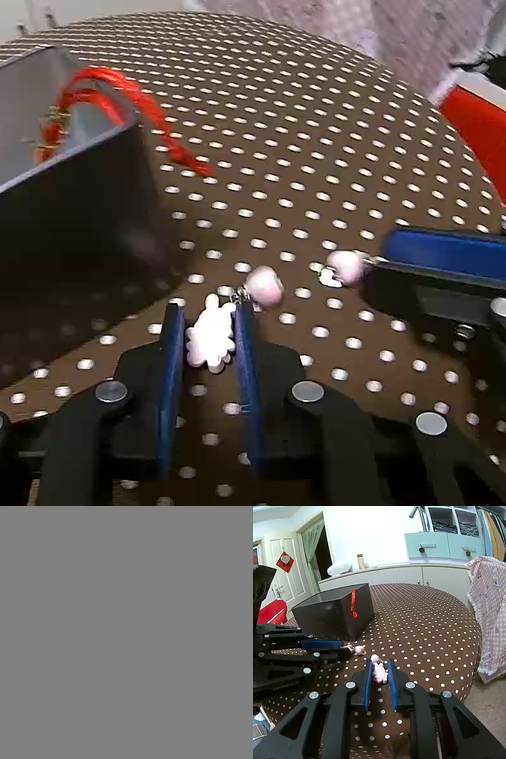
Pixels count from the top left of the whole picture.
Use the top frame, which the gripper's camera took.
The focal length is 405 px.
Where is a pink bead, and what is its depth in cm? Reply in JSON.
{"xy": [264, 285], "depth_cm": 12.9}
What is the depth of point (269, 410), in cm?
7.4
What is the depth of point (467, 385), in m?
0.098
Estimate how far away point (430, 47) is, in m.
0.813
